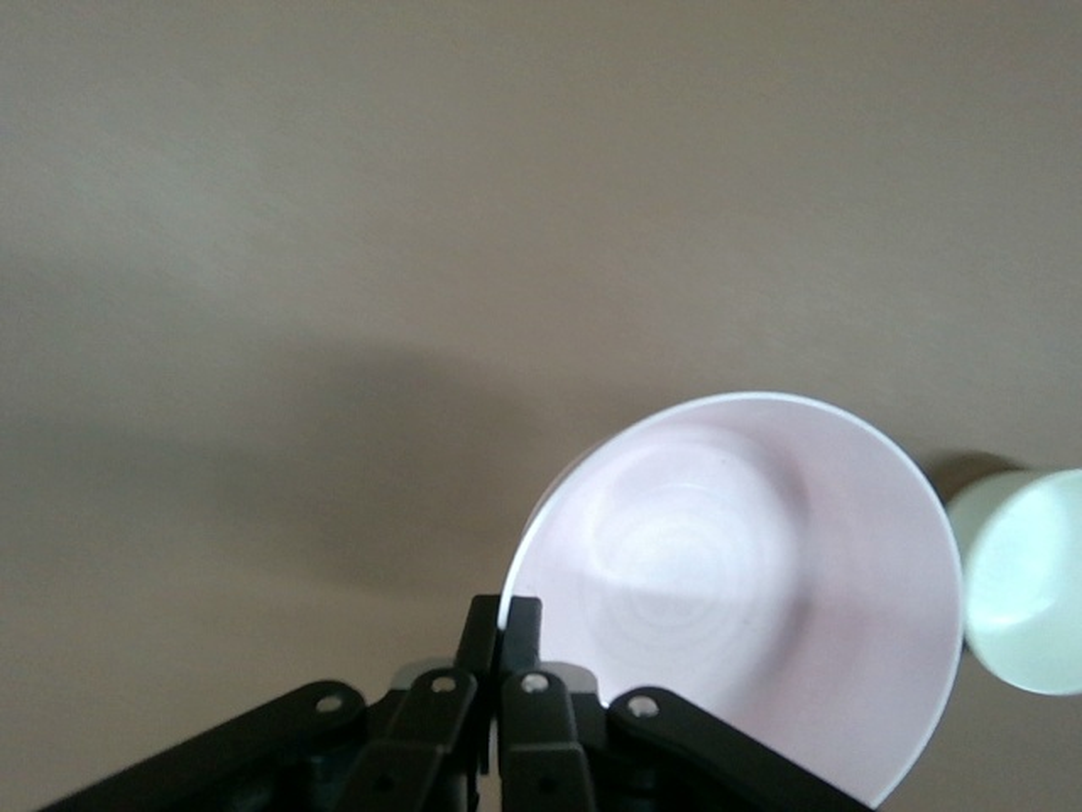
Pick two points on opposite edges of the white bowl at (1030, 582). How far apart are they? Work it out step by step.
Real size ≈ 11.4 cm
Opposite edges: (1014, 471), (1014, 685)
Size in pixels = 685 - 471 = 214 px
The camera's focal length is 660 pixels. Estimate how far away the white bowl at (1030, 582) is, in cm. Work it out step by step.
Distance from the camera = focal length * real size / size in pixels = 660 * 11.4 / 214 = 35.2 cm
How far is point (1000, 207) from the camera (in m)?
0.34
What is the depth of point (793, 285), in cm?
33.7
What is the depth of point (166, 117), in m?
0.29
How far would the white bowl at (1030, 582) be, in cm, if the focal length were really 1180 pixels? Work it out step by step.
Distance from the camera = focal length * real size / size in pixels = 1180 * 11.4 / 214 = 62.9 cm
